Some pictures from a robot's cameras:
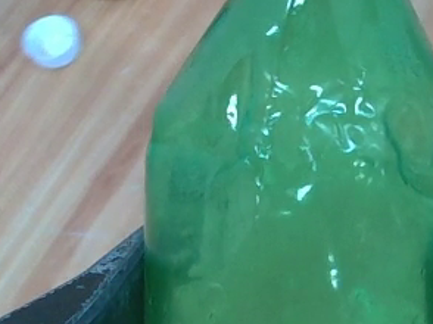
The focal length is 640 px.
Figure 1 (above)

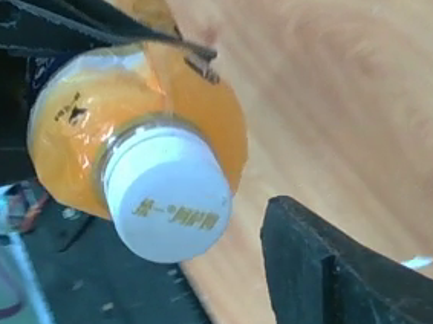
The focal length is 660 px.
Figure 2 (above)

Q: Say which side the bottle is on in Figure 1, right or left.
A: right
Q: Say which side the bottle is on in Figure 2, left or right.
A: left
